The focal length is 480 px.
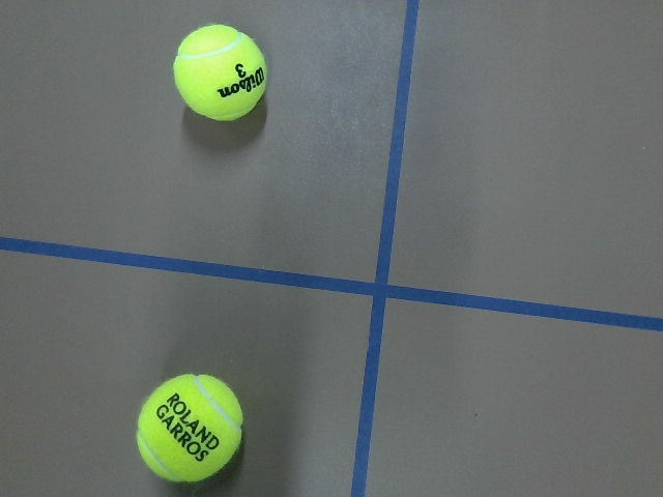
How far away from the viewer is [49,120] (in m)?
0.399

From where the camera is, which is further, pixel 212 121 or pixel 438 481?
pixel 212 121

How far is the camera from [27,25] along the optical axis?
1.353 feet

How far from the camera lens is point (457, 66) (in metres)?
0.407

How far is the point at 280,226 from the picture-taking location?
1.265 feet

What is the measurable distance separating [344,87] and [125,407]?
31.0 centimetres

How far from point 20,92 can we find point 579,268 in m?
0.485

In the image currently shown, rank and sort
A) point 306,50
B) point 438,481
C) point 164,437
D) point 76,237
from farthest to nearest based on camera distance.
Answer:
point 306,50 > point 76,237 > point 438,481 > point 164,437

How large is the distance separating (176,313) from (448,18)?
13.29 inches

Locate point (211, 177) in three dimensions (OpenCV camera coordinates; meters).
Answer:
(-0.098, -0.057, 0.392)

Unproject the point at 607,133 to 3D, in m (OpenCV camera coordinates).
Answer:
(0.231, -0.095, 0.399)

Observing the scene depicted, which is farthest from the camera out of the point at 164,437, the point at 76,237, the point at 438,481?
the point at 76,237

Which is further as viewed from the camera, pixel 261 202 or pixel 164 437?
pixel 261 202

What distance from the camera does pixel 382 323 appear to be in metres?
0.374

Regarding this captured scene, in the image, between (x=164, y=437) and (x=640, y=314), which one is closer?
(x=164, y=437)

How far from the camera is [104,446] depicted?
1.180 feet

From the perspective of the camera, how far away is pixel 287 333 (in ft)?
1.222

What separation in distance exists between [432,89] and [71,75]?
306mm

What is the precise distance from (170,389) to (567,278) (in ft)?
1.012

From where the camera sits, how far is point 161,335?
0.372m

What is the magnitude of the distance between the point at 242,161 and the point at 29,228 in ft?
0.590

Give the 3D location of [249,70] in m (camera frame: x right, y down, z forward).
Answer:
(-0.060, -0.128, 0.347)

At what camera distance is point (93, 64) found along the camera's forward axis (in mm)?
407
